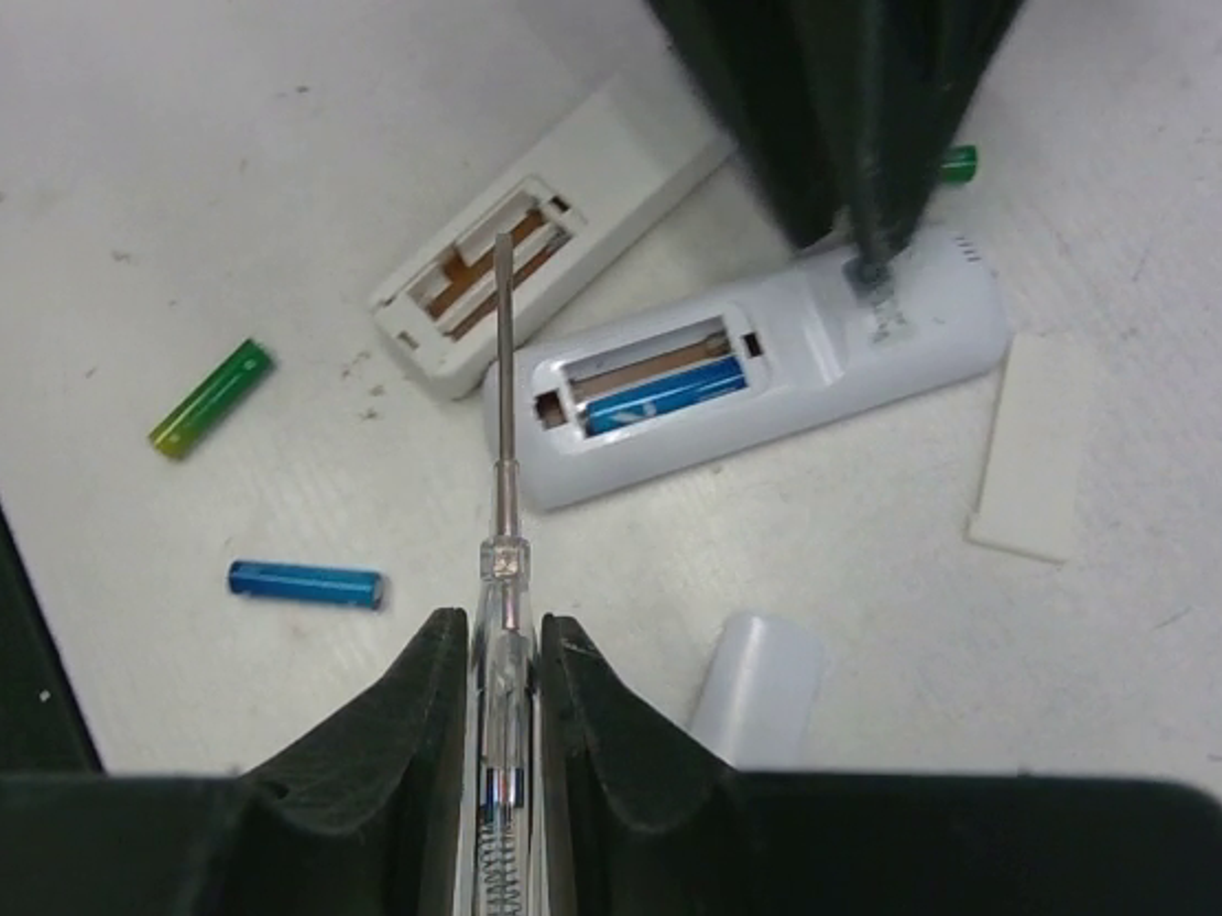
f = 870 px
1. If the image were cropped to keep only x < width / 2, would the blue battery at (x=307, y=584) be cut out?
No
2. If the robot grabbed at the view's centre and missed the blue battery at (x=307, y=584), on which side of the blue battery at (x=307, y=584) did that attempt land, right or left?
Right
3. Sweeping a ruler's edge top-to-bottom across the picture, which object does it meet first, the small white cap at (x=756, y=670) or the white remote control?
The white remote control
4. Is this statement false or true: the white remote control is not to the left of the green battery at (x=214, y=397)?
True
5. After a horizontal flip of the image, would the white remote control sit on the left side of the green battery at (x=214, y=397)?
Yes
